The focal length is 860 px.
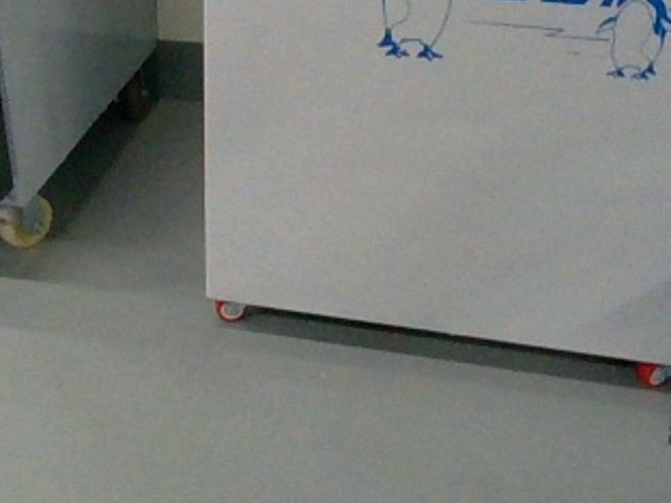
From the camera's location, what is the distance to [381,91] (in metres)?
0.726

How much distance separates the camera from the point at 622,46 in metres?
0.680

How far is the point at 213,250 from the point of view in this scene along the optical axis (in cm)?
84.5

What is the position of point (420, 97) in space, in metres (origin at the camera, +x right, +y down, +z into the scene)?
(0.070, -0.129, 0.725)

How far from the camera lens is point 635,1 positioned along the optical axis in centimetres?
66.0

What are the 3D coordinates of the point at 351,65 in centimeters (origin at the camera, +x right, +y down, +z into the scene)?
(1.3, -15.5, 71.6)

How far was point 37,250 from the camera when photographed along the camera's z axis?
39.07 inches

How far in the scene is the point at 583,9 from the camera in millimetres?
668

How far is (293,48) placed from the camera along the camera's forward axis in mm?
715

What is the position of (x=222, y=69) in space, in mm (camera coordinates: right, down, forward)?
(-98, -157, 734)

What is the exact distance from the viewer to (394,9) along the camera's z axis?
26.99 inches

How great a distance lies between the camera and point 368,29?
697 millimetres
